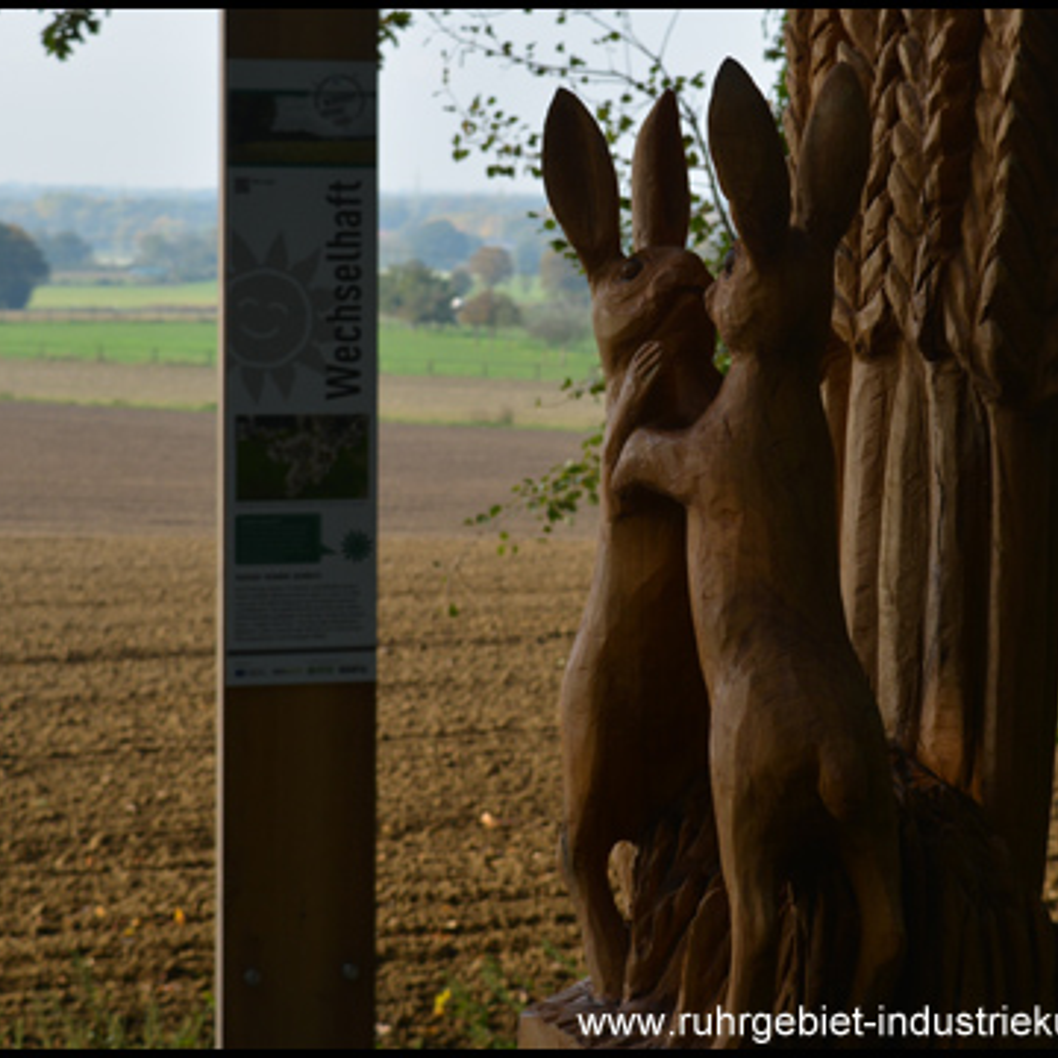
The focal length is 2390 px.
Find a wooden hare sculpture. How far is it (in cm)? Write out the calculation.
Position in the image: (774, 545)
Edges: (730, 60), (774, 1003)
Size in the image = sqrt((774 - 730)^2 + (1003 - 60)^2) = 944 px
Real size: about 98.1 cm
Distance = focal length * real size / size in the image = 2390 * 98.1 / 944 = 248.4 cm
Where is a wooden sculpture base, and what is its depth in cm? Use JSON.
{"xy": [821, 927], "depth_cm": 251.3}
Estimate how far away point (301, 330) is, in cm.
324.4
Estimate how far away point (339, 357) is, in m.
3.268
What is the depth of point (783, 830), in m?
2.466
